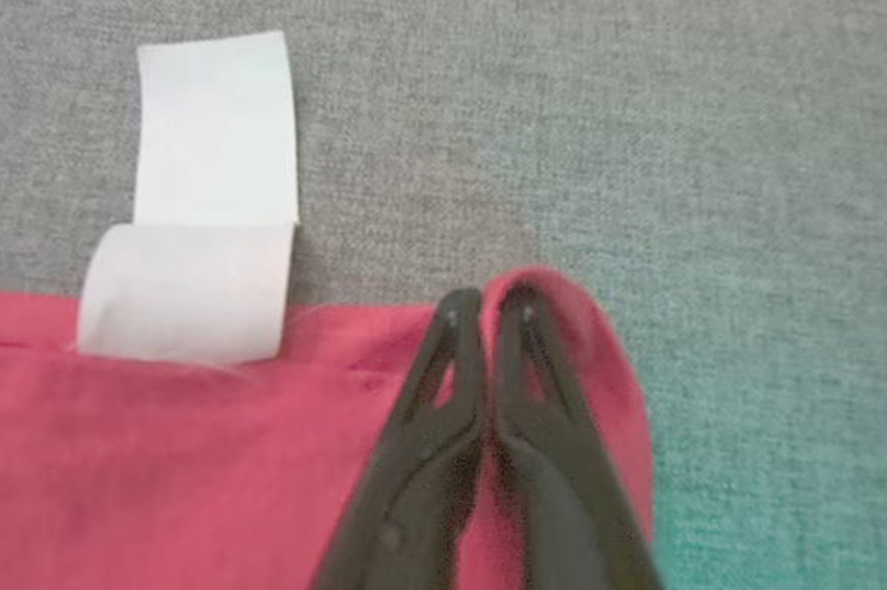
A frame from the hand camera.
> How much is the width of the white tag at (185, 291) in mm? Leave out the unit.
26
